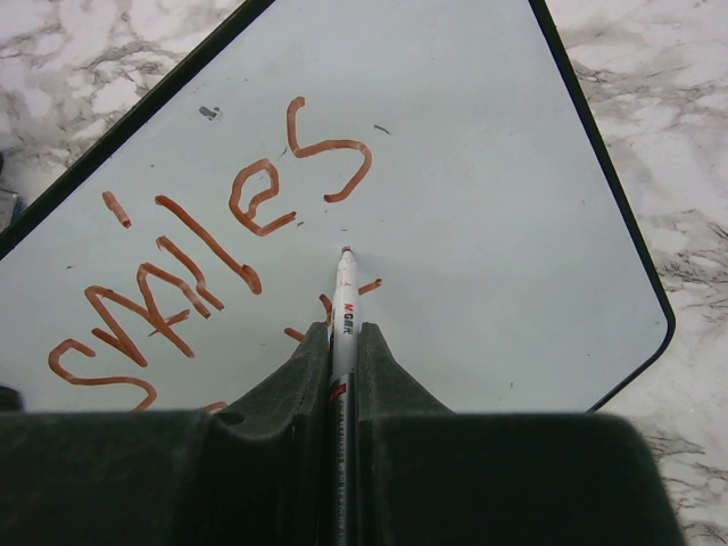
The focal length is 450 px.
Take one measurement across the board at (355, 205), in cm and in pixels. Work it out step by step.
True span ≈ 25.3 cm
Edges: (34, 205), (626, 205)
Span in pixels = 626 - 34 = 592 px
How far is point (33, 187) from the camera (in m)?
0.464
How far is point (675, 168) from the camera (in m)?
0.326
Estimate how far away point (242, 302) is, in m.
0.182
